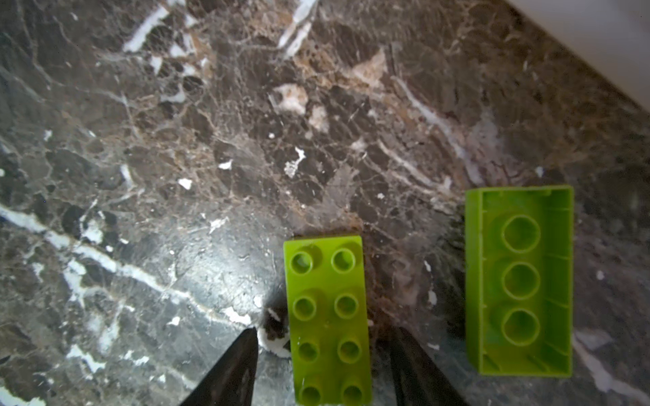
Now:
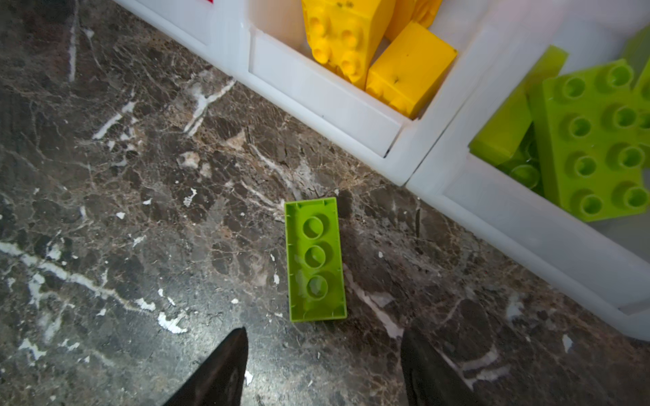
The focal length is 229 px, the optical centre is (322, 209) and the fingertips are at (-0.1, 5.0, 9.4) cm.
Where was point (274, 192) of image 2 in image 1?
[434, 164]
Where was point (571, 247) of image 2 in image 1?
out of view
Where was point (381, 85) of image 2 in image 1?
out of view
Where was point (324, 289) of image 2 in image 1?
[532, 330]
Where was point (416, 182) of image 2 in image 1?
out of view
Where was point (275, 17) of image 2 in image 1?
out of view
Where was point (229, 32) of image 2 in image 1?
out of view
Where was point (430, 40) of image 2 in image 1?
out of view
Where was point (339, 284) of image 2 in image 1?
[562, 326]
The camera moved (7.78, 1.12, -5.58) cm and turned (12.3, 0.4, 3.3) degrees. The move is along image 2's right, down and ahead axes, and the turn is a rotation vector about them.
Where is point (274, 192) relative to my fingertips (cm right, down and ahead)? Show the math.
Same point in image 1: (434, 164)
Lens distortion: small
Without the rotation = (434, 164) rotated by (-12.3, -0.4, -3.3) degrees = (428, 208)
Shift in x = 428 - 274 = 154 px
Pixels from centre = 428 - 322 = 106 px
Depth = (focal length × move right - pixels from centre × move ahead) / shift = (229 × 7.78 - 106 × (-5.58)) / 154 = (1781.62 - (-591.48)) / 154 = 2373.1 / 154 = 15.4 cm
Right of the camera = (x - centre x) × depth / focal length = (274 - 322) × 15.4 / 229 = -3.2 cm
Down from the camera = (y - centre y) × depth / focal length = (192 - 209) × 15.4 / 229 = -1.1 cm
From the fingertips = (right, down, depth) - fingertips = (-3.2, -1.1, 15.4) - (-0.1, 5.0, 9.4) = (-3.1, -6.1, 6.0) cm
Between the fingers? no
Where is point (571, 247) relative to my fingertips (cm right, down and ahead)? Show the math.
Same point in image 1: out of view, so can't triangulate
Depth ≈ 9.8 cm
Right of the camera = (x - centre x) × depth / focal length = (571 - 322) × 9.8 / 229 = 10.7 cm
Down from the camera = (y - centre y) × depth / focal length = (247 - 209) × 9.8 / 229 = 1.6 cm
From the fingertips = (right, down, depth) - fingertips = (10.7, 1.6, 9.8) - (-0.1, 5.0, 9.4) = (10.8, -3.4, 0.4) cm
Between the fingers? no
